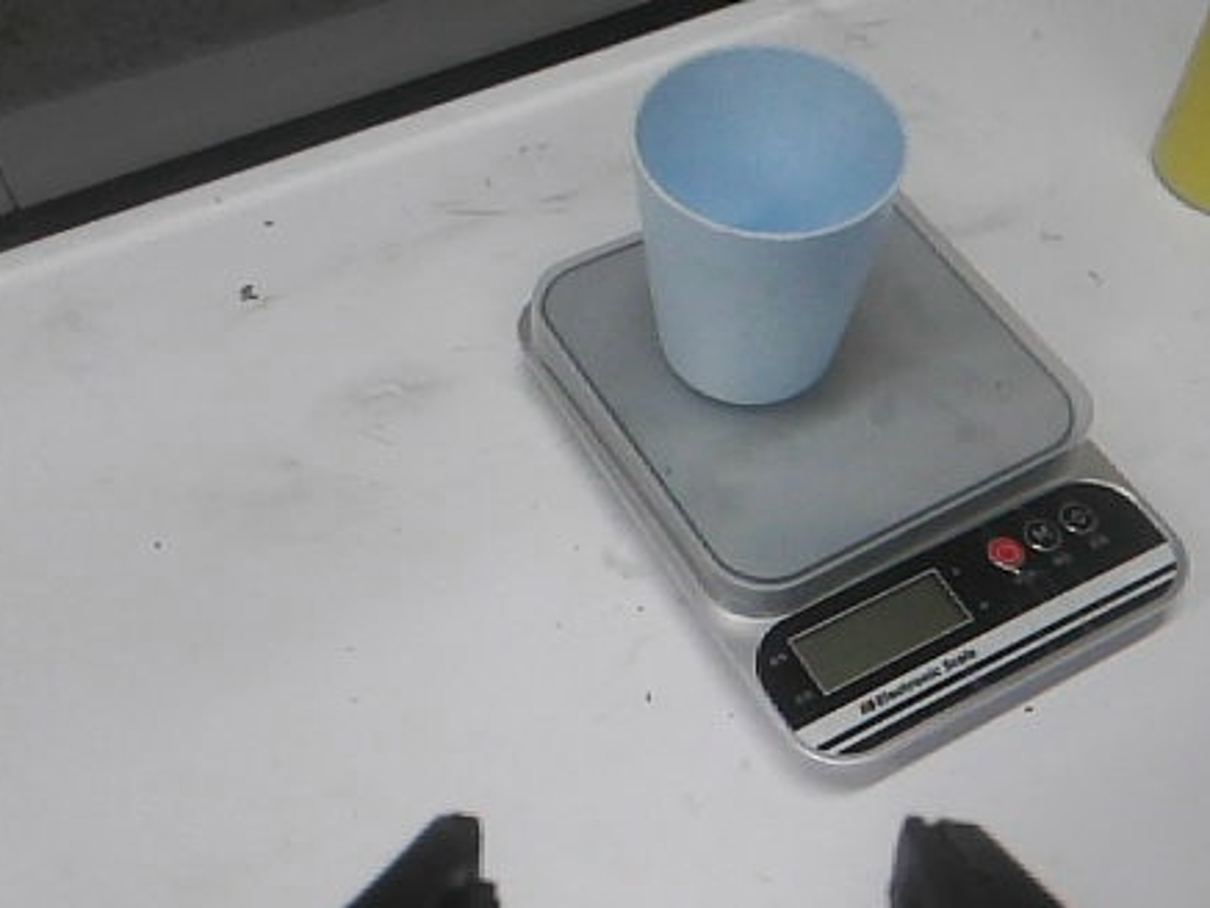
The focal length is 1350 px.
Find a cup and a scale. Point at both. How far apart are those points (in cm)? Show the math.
Cup: at (771, 150), depth ≈ 40.7 cm
Scale: at (906, 546), depth ≈ 41.6 cm
Gap in the image plane ≈ 12.5 cm
Depth gap = 41.6 - 40.7 = 0.9 cm
Distance = √(gap in the image plane² + depth gap²) = √(12.5² + 0.9²) = 12.5 cm
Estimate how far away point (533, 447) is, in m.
0.46
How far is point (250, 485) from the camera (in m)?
0.45
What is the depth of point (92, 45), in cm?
45.0
